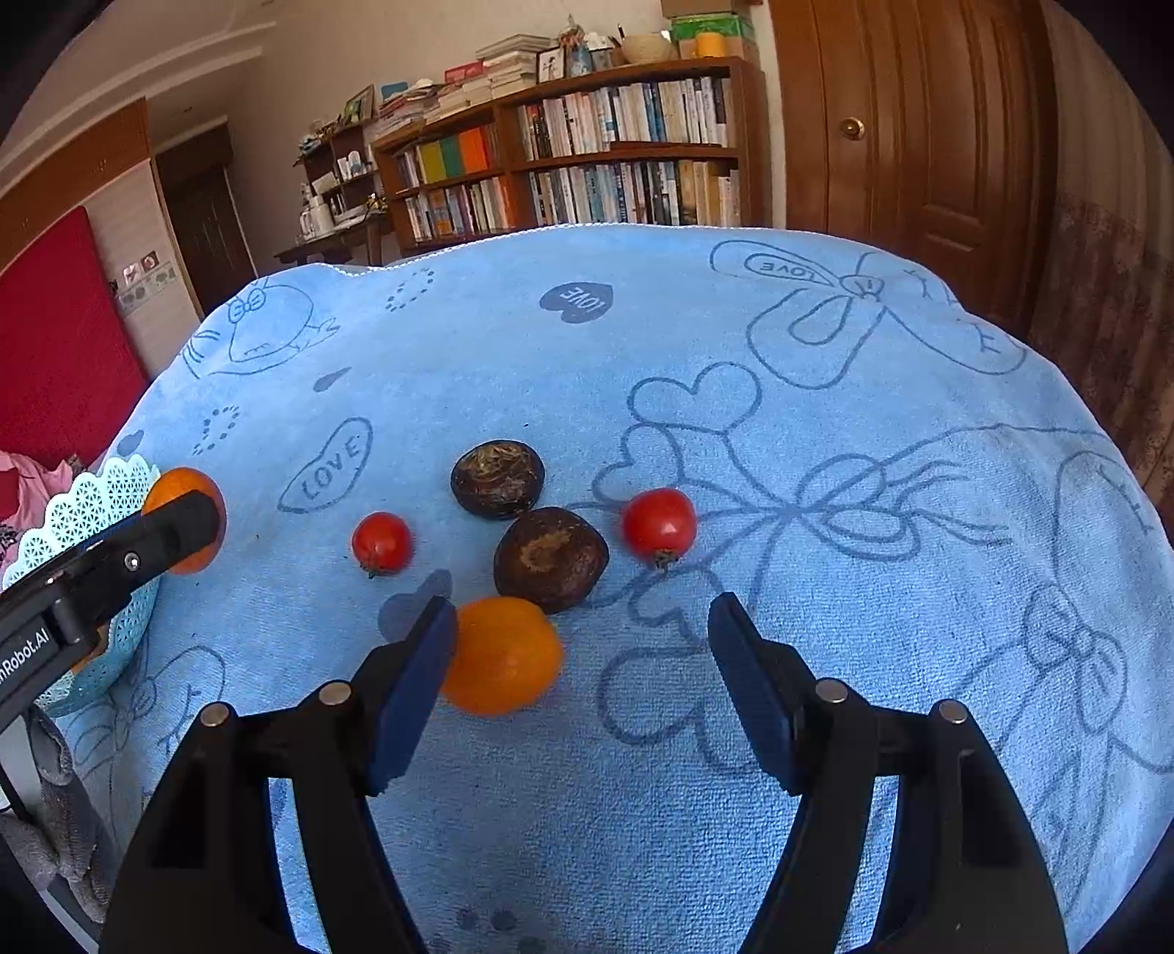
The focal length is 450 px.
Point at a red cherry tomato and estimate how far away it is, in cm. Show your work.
Location: (658, 518)
Edge pixels: (628, 546), (691, 504)
Apparent span = sqrt((691 - 628)^2 + (546 - 504)^2) = 76 px
True span ≈ 2.7 cm
Distance from the camera = focal length * true span / apparent span = 450 * 2.7 / 76 = 16.0 cm
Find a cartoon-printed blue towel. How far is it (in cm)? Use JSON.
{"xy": [915, 508], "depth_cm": 16.2}
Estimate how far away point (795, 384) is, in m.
0.233
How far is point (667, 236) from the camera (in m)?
0.407
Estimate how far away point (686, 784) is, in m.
0.109
